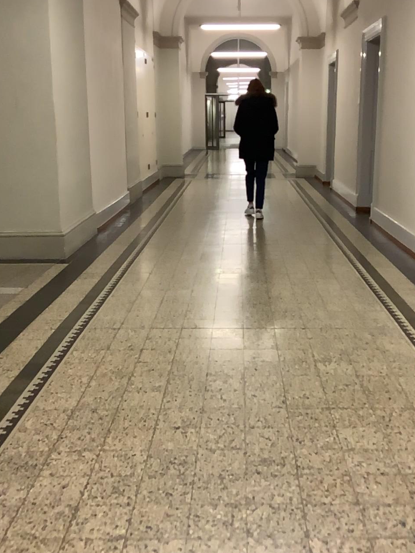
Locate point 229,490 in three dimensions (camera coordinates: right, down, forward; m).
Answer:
(0.09, 0.79, 2.59)

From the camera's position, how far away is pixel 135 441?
2982 millimetres

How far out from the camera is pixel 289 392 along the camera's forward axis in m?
3.44

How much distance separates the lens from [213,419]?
3.17 m

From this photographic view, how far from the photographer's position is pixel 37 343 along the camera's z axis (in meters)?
4.18

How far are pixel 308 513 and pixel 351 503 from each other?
0.17 m

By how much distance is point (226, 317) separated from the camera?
462 cm

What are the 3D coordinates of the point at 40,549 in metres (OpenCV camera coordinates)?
(-0.53, 0.87, 2.29)

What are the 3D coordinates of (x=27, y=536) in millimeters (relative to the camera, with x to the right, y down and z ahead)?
(-588, 852, 2357)

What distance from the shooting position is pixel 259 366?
149 inches

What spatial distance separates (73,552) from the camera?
2264 millimetres

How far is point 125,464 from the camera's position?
110 inches

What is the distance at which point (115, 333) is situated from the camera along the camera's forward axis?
4323 mm
